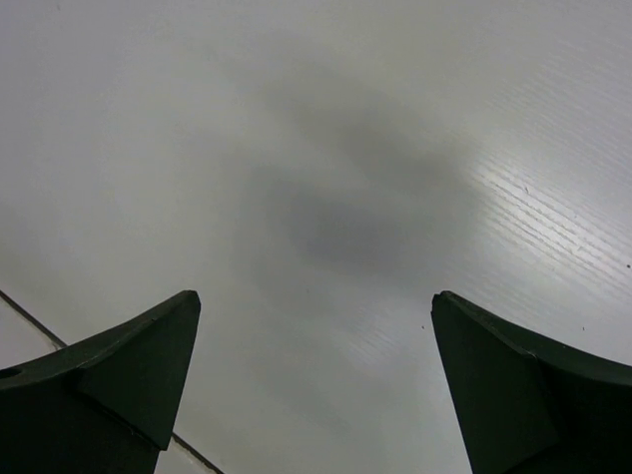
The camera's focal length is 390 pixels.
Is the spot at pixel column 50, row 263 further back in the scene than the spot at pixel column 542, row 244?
Yes.
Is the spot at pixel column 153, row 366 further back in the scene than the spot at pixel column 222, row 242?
No.
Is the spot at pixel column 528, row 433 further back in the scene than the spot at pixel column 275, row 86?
No.
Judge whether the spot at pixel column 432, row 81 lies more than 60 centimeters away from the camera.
No.
